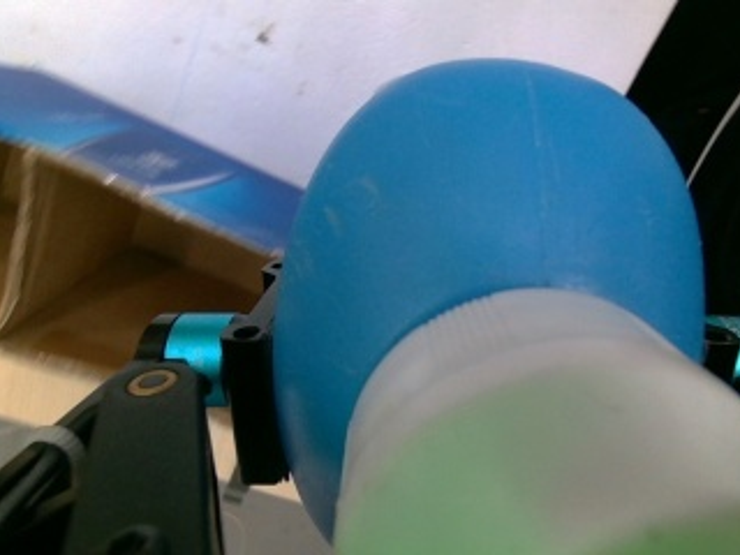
* **the bottle located at (500, 253) z-depth:** 8.0 centimeters
* **point (264, 169) z-depth:** 38.6 centimeters
* **point (139, 477) z-depth:** 6.9 centimeters
* **point (165, 246) z-depth:** 40.3 centimeters
